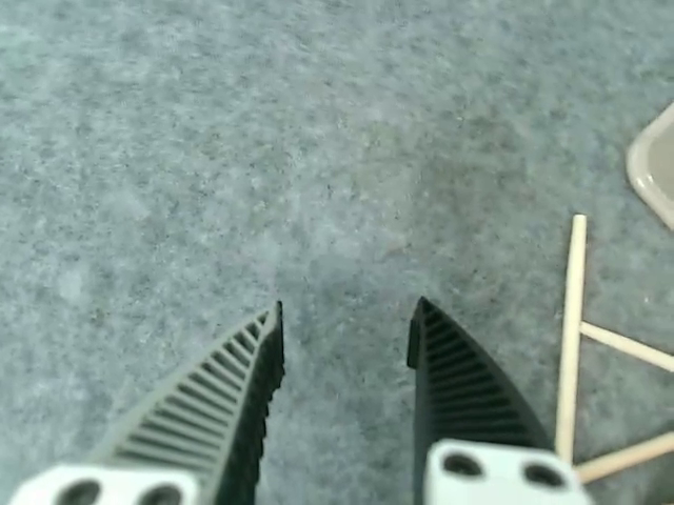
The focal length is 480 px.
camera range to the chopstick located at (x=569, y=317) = 6.6 inches
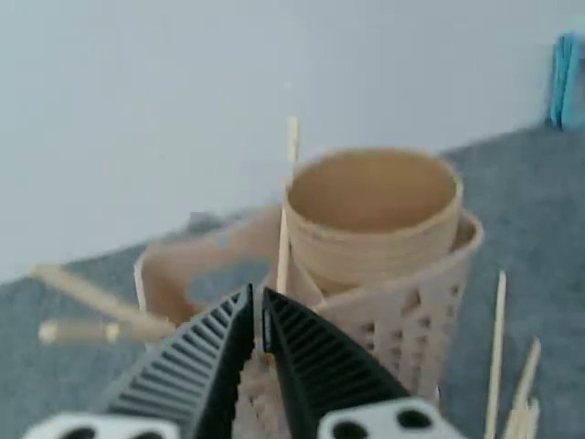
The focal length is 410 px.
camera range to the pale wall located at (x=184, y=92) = 15.9 inches
